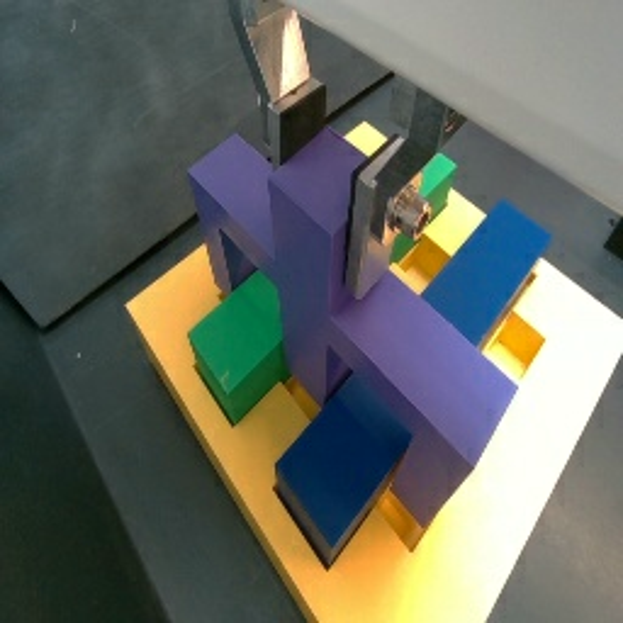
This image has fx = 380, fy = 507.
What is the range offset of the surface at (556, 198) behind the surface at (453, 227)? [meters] Just about 0.097 m.
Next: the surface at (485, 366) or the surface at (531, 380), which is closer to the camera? The nearer one is the surface at (485, 366).
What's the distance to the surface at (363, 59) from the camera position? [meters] The depth is 0.442 m.
